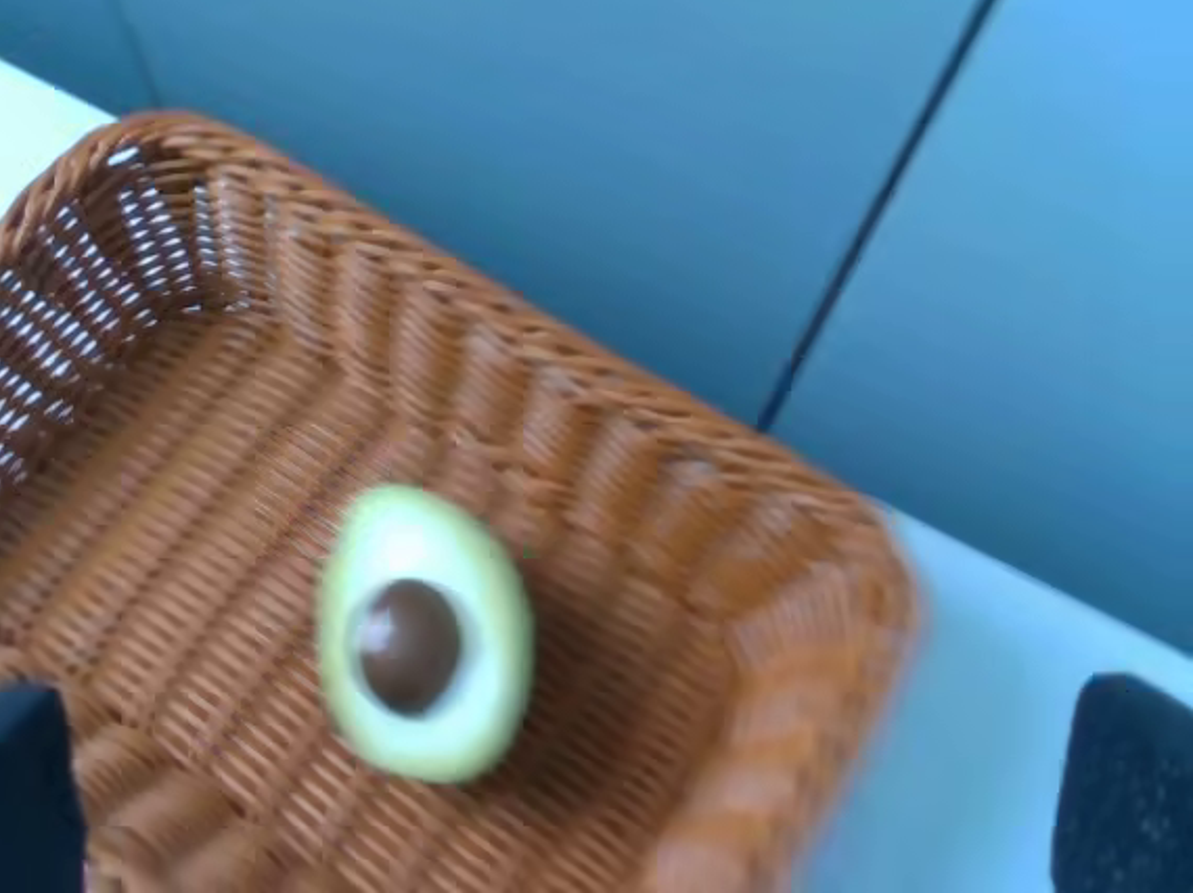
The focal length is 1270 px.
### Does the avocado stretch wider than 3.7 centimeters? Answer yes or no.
Yes.

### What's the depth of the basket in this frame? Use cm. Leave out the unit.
39.4

